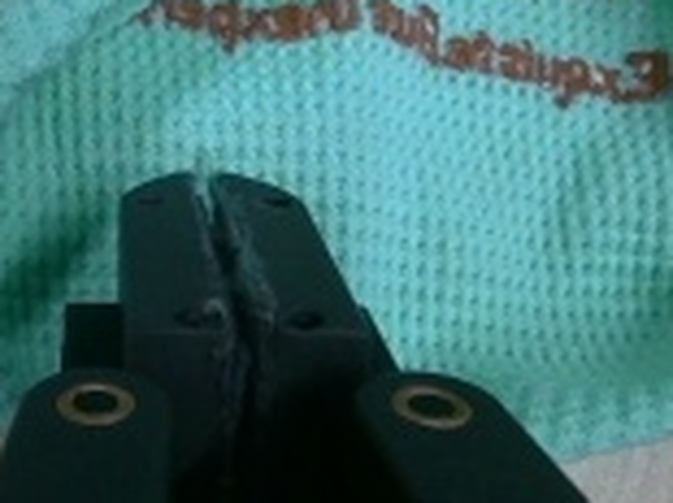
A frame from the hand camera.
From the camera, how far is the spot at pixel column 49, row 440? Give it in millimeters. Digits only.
61
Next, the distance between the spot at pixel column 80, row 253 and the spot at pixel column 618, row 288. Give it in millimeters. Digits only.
62
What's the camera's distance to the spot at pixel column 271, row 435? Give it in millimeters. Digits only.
72
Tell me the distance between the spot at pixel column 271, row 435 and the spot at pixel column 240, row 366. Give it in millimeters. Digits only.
6
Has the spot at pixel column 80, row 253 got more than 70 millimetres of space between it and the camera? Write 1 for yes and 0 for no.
1
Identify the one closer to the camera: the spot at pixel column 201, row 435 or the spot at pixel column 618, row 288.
spot at pixel column 201, row 435
